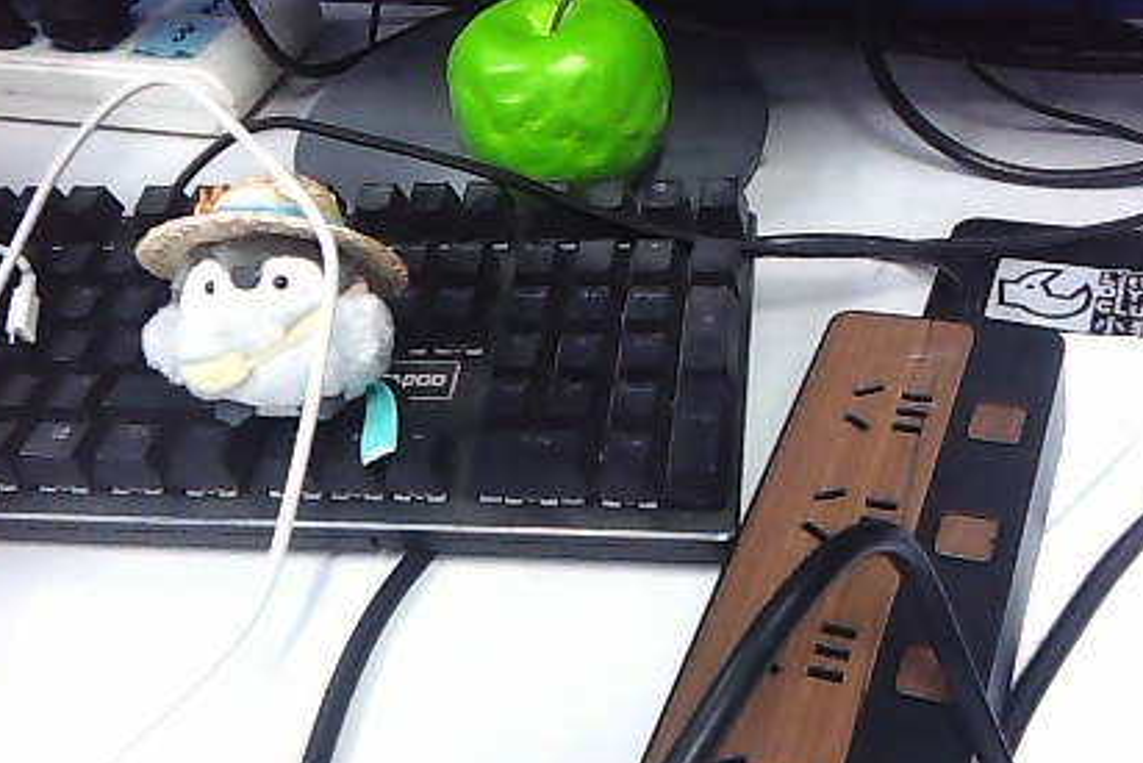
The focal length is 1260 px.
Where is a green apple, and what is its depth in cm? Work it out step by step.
Pixel: (559, 67)
Opposite edges: (450, 81), (669, 81)
Apparent span = 669 - 450 = 219 px
Actual span ≈ 7.8 cm
Distance from the camera = focal length · actual span / apparent span = 1260 · 7.8 / 219 = 44.9 cm
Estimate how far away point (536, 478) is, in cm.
35.5
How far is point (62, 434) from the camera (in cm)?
37.9
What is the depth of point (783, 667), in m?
0.301
